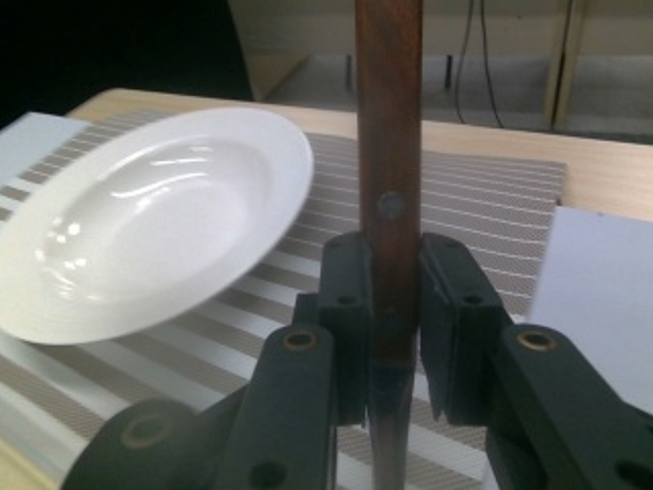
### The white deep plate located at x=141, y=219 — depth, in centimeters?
32.2

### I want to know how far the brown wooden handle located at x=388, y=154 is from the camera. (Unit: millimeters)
83

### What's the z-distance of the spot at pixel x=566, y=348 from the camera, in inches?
2.5

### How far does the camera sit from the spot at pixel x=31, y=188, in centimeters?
40.2

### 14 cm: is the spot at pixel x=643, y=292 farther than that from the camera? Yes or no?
yes

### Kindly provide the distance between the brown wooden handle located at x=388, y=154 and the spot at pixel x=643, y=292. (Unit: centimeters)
18.3

